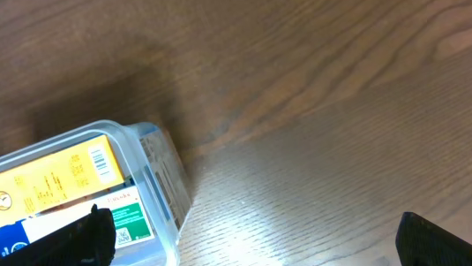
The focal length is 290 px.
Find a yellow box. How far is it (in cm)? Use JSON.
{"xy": [72, 173], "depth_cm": 21.9}
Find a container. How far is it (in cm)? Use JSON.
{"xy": [145, 263], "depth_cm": 25.5}
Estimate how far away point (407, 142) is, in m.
0.300
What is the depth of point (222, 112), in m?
0.299
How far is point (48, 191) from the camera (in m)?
0.222
